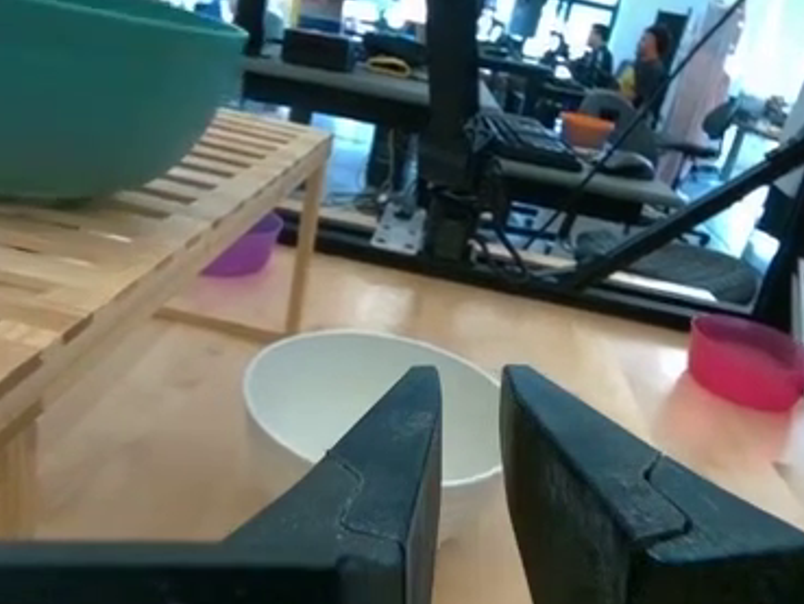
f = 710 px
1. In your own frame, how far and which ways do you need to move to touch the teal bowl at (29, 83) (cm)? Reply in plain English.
12.2 cm to the left, 4.1 cm up and 11.6 cm forward, relative to the hand.
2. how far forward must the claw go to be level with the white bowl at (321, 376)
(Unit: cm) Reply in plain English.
27.4 cm more.
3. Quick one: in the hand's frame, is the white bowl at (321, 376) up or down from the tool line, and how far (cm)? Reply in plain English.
The up/down offset of the white bowl at (321, 376) from the tool axis, in the gripper's frame, is 13.5 cm down.
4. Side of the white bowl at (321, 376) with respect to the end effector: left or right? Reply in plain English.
That's left.
